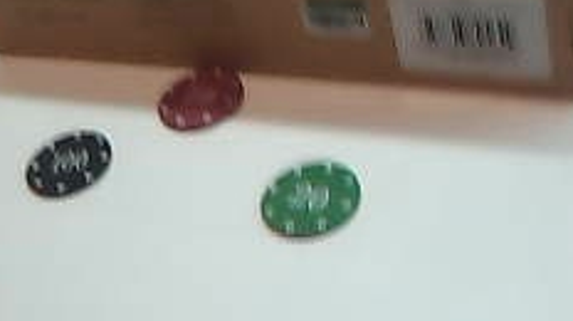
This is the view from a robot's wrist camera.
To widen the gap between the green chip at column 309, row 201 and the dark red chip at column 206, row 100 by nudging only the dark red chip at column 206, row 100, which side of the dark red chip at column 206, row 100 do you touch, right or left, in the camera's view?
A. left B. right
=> B
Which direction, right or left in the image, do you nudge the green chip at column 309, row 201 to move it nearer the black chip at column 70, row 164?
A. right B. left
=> B
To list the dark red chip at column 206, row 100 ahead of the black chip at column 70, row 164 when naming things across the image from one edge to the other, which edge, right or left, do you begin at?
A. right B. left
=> A
